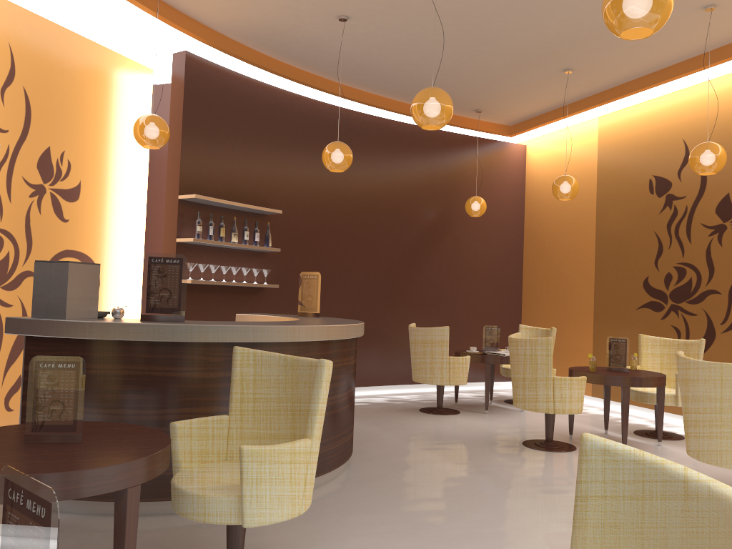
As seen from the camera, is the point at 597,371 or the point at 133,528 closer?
the point at 133,528

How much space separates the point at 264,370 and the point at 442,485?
6.25ft

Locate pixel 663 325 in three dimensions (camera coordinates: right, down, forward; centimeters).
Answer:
(350, 60, 748)

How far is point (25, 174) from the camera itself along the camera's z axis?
5.79m

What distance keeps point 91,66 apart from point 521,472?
18.4ft

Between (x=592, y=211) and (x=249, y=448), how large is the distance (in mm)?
7206

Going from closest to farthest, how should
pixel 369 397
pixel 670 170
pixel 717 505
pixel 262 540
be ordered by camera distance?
pixel 717 505
pixel 262 540
pixel 670 170
pixel 369 397

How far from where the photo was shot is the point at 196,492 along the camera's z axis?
2.61 m

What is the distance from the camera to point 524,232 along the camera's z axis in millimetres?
9924

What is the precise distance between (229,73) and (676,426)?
636cm

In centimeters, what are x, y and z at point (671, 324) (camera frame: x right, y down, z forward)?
(355, 59, 737)

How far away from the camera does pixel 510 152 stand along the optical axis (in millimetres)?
9851

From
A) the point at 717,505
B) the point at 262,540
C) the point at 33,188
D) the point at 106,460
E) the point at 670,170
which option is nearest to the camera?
the point at 717,505

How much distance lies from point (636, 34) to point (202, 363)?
9.32 ft

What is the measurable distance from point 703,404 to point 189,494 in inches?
122

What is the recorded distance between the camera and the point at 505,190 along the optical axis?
9798 mm

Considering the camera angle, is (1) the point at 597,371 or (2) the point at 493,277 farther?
(2) the point at 493,277

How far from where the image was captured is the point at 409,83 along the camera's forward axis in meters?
7.93

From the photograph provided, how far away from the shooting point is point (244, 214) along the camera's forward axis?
7297 mm

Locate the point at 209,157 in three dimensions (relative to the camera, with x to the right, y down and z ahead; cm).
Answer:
(-170, -127, 689)

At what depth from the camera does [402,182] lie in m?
8.93

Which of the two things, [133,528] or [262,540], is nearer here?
[133,528]

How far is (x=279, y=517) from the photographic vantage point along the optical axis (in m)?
2.60
